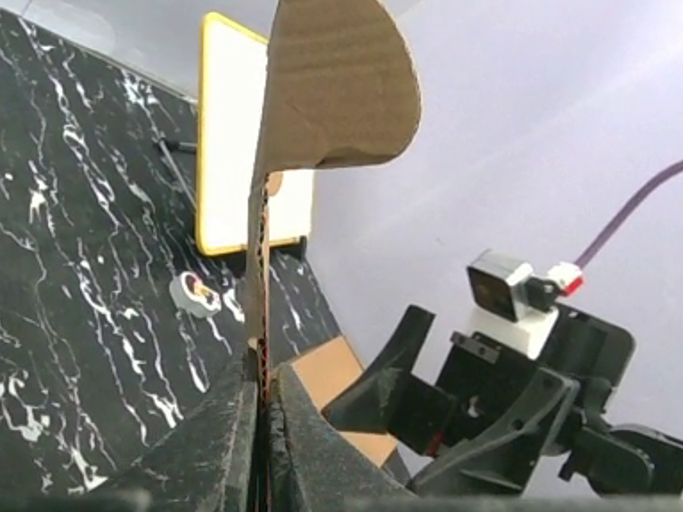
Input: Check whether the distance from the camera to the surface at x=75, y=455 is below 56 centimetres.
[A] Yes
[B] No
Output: [A] Yes
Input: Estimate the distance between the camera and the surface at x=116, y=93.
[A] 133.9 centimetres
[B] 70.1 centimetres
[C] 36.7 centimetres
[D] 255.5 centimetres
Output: [B] 70.1 centimetres
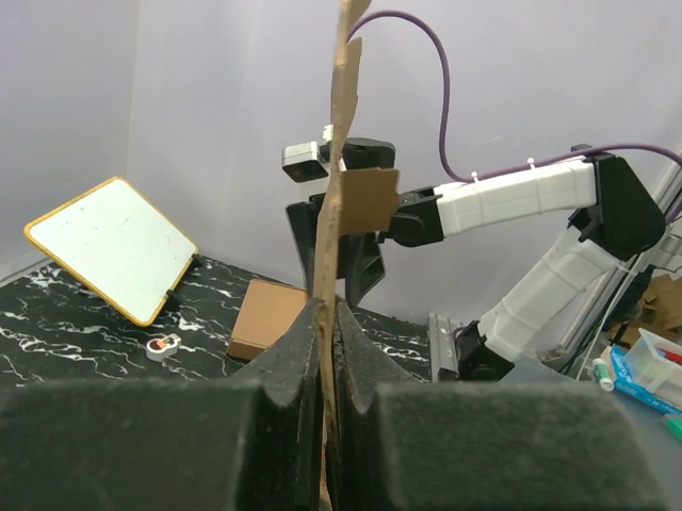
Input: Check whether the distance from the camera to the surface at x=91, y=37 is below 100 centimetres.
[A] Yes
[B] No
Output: [A] Yes
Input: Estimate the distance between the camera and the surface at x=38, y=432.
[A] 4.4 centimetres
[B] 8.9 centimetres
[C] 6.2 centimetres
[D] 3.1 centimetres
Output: [D] 3.1 centimetres
